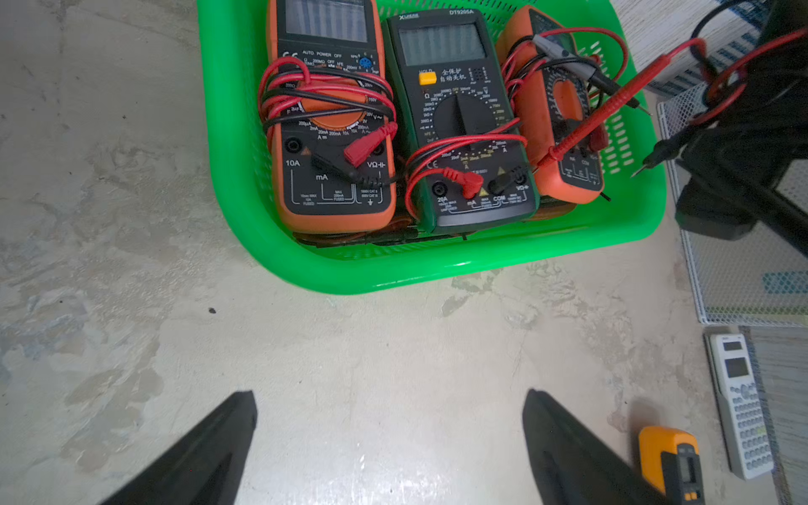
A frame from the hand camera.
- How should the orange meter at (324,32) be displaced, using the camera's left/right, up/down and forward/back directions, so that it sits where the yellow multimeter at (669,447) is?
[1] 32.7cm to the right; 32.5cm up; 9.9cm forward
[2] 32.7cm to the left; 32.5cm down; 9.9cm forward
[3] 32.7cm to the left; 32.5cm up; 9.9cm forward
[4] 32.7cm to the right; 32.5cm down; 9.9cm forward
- 4
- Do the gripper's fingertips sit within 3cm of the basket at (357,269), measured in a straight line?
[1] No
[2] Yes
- 1
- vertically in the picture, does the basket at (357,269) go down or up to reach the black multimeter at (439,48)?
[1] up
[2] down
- 1
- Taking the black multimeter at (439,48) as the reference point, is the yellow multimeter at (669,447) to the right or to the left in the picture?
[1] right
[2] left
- 1
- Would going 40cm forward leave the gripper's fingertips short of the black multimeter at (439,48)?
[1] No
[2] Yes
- 1
